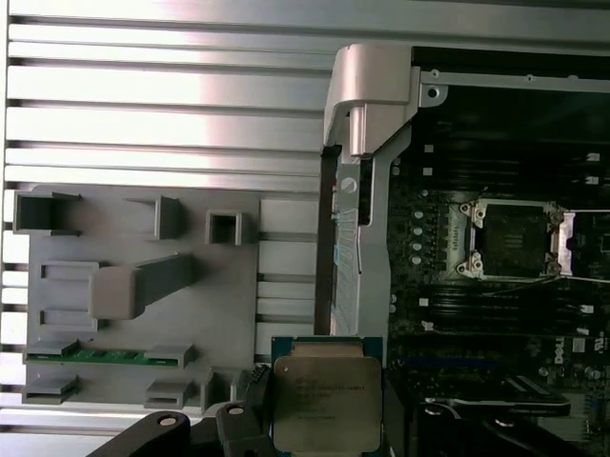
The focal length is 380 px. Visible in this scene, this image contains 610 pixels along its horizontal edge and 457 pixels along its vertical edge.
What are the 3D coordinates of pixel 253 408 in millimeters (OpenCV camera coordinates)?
(-16, 54, 116)

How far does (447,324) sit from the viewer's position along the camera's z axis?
13.53 inches

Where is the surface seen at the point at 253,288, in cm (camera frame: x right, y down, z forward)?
(-4.8, 5.2, 36.0)

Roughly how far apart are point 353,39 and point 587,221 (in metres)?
0.278

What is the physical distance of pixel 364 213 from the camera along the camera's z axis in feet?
0.695

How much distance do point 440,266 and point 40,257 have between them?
37.6 centimetres

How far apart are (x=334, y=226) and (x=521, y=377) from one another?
0.206m

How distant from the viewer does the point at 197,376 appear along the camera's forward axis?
14.16 inches

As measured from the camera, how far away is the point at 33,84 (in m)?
0.360

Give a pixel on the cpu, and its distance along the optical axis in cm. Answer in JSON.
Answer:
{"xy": [328, 404], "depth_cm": 14.9}

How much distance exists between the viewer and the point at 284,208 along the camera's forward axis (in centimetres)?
36.3

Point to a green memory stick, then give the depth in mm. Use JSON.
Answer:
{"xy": [106, 354], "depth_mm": 345}

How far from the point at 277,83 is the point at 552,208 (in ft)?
0.922

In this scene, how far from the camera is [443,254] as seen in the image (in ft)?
1.123

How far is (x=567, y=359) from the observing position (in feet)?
1.145

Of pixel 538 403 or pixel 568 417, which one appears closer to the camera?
pixel 538 403

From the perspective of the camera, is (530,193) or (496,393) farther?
(530,193)

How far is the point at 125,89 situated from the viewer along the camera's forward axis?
1.180ft
